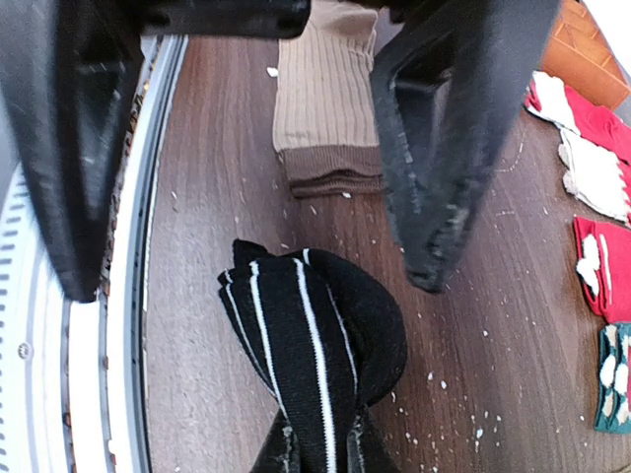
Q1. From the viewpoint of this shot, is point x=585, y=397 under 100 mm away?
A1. no

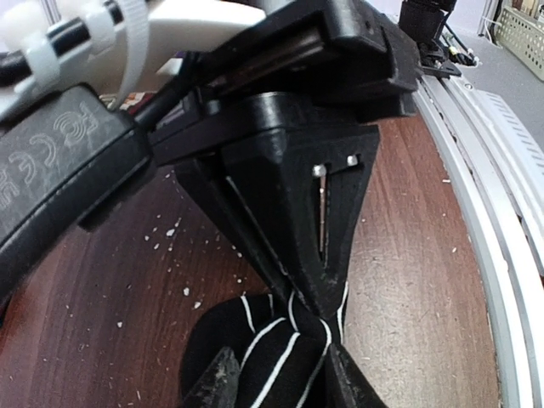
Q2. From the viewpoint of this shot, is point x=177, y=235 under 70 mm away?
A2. no

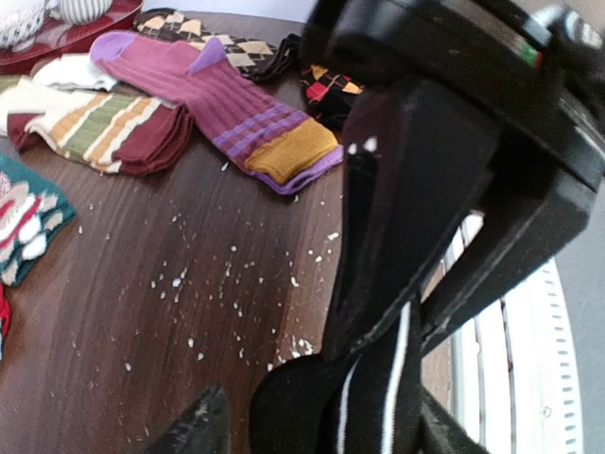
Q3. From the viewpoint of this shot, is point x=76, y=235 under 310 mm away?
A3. yes

